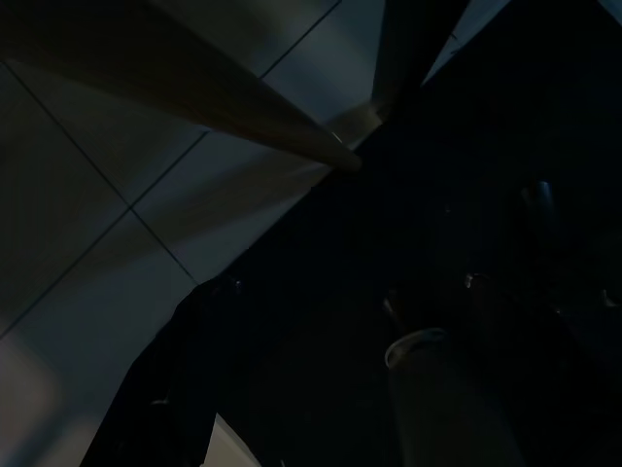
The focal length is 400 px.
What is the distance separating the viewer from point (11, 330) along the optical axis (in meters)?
0.79

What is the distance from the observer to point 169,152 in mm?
692

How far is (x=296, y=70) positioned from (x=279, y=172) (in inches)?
6.70

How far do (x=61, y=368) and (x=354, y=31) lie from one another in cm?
83.7

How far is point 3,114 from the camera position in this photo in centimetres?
76.3

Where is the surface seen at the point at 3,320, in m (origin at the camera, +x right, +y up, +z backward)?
(-0.630, -0.181, -0.792)

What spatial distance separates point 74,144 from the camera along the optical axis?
734mm

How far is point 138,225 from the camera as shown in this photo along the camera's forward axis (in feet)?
2.34

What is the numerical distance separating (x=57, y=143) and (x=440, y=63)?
0.70 metres

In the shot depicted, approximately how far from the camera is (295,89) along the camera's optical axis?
25.80 inches

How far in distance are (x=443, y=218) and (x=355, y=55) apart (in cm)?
30.0

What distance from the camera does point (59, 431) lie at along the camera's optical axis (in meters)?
0.80

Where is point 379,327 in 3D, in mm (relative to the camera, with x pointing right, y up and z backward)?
(109, -163, -672)

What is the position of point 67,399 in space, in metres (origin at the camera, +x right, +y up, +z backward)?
(-0.497, -0.337, -0.787)

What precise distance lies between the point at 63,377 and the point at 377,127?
2.537ft

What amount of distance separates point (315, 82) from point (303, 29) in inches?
3.45

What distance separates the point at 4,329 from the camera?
0.79 m

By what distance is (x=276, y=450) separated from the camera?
0.71m
